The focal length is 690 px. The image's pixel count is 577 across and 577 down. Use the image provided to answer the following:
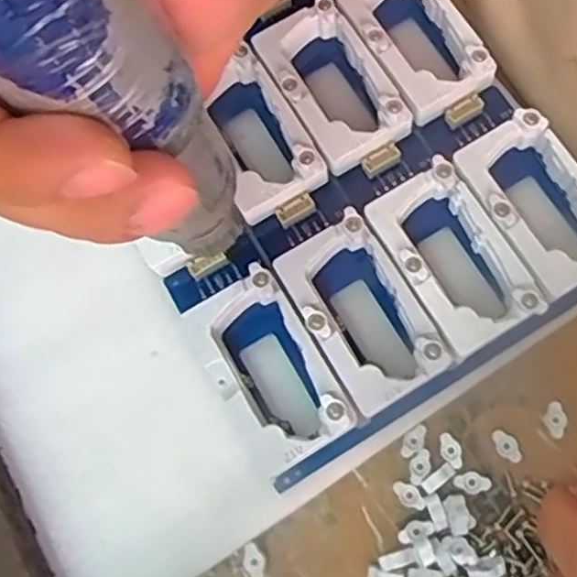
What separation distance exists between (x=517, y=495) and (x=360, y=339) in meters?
0.084

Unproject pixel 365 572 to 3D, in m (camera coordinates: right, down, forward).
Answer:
(0.029, 0.105, 0.263)

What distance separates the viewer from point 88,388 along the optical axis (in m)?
0.282

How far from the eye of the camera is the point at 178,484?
269 millimetres

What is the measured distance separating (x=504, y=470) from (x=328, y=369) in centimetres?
8.1

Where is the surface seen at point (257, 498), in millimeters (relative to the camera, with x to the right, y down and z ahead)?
(-11, 77, 263)

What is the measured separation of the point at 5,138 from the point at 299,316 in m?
0.140

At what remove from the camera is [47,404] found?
0.926ft

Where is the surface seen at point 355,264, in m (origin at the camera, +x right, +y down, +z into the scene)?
(0.027, -0.010, 0.277)

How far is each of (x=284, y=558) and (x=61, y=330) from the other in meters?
0.124

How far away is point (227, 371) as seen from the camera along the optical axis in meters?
0.261

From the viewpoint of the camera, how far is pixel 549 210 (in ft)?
0.894

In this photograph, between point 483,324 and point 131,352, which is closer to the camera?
point 483,324

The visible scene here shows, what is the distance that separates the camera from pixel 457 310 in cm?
25.2

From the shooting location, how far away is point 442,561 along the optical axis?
0.252 metres

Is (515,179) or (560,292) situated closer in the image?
(560,292)

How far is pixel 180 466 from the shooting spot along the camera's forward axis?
271 mm

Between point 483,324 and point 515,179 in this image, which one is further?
point 515,179

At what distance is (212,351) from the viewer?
0.861 feet

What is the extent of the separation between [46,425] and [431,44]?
0.738ft

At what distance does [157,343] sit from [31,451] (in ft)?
0.201
